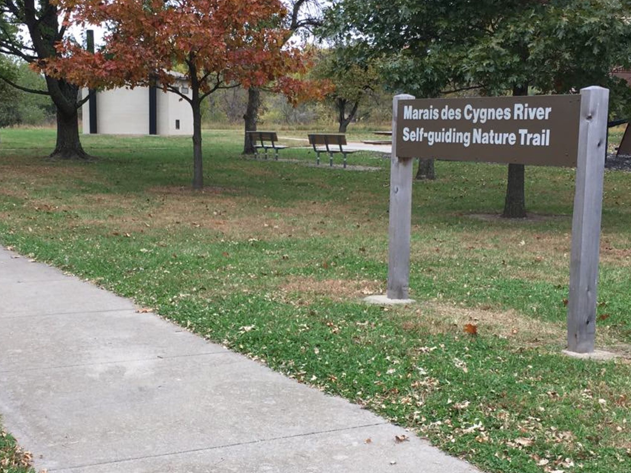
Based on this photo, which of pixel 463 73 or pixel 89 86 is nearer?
pixel 463 73

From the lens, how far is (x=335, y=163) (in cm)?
2736

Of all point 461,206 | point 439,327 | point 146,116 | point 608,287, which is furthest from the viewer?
point 146,116

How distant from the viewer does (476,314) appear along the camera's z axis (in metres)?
7.92

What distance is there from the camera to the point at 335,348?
6659mm

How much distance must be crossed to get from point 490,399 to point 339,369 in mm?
1050

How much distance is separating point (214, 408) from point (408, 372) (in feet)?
4.38

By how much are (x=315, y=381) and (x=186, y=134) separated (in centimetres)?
5357

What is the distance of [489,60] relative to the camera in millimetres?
13567

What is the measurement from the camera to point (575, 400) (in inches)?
219

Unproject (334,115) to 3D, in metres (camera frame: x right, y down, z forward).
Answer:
(1.28, -8.35, 68.47)

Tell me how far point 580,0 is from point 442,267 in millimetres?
5544

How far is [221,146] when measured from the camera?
36.5 metres

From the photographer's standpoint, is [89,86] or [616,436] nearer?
[616,436]

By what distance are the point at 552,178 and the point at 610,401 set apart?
17551mm

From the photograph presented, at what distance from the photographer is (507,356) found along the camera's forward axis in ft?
21.3

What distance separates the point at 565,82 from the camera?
14.5 m

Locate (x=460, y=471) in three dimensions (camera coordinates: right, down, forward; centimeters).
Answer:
(69, 111, 458)

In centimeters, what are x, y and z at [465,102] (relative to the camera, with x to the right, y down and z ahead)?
(114, -101, 755)

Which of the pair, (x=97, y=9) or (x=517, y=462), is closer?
(x=517, y=462)

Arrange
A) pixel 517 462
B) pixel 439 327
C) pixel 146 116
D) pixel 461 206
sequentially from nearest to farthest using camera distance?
pixel 517 462
pixel 439 327
pixel 461 206
pixel 146 116

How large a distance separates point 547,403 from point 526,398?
5.2 inches

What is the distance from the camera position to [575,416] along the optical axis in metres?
5.26
